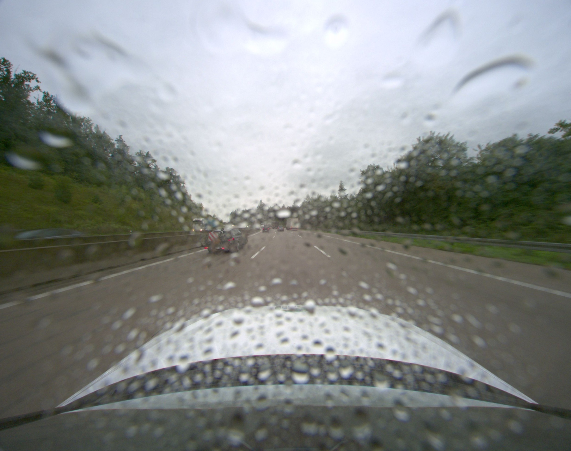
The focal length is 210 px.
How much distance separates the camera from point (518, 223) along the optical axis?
12981mm

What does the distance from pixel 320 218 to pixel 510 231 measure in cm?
6269

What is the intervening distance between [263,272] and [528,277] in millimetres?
7398

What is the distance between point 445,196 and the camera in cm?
1873

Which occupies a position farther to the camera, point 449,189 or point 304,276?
point 449,189

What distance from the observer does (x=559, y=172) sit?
41.2 ft

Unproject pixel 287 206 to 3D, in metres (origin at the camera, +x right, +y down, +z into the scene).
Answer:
(-0.70, -5.50, 67.82)

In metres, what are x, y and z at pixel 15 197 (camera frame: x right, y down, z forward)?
(-36.57, -3.50, 28.49)

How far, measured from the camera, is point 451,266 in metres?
7.38

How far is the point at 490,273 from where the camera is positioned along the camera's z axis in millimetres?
6367

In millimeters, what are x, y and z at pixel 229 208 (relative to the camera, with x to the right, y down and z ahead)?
(-2960, -760, 10619)

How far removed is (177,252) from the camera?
32.3 feet

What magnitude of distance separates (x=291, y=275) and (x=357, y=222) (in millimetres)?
36587

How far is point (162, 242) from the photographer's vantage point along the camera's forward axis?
379 inches

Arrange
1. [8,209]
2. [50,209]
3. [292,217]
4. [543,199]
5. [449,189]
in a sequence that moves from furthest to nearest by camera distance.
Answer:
1. [292,217]
2. [50,209]
3. [8,209]
4. [449,189]
5. [543,199]

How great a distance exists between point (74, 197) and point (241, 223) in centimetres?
4637

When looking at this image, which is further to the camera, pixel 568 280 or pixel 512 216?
pixel 512 216

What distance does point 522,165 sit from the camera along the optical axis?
15418 millimetres

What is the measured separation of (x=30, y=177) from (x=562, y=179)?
63.6 m

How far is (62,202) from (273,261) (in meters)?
43.6

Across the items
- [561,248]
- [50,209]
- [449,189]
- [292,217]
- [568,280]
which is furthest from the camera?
[292,217]

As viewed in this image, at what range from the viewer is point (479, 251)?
10.6 m

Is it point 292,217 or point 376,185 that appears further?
point 292,217
